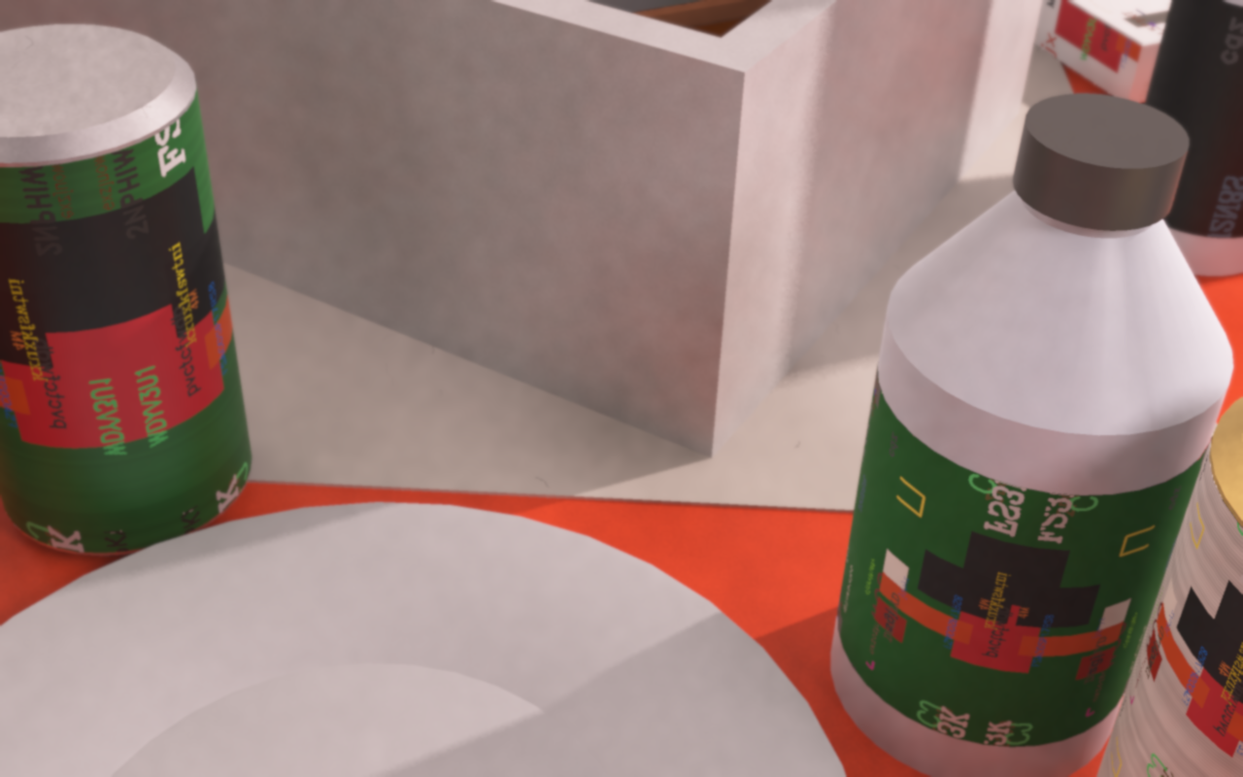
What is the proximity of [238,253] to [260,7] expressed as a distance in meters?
0.094

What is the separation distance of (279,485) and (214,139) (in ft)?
0.408

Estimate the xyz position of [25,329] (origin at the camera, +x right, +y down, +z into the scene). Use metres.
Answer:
(-0.137, -0.013, 0.351)

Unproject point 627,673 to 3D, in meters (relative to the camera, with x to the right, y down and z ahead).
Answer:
(0.001, 0.067, 0.360)

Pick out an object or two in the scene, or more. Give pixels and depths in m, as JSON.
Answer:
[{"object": "can", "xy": [111, 297], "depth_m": 0.350}]

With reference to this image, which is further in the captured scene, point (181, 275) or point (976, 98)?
point (976, 98)

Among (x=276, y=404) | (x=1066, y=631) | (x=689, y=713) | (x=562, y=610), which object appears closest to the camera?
(x=1066, y=631)

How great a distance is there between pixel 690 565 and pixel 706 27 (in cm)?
20.2

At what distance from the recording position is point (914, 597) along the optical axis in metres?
0.327

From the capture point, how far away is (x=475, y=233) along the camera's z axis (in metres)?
0.442

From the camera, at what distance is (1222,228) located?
0.513 meters

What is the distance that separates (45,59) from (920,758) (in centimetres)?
25.8

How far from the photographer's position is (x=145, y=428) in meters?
0.374

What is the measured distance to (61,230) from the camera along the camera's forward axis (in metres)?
0.336

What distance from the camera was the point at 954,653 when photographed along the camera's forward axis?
0.327 meters

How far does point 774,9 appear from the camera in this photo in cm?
39.6

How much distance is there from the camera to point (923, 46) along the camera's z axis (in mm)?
480

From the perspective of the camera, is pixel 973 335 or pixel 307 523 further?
pixel 307 523
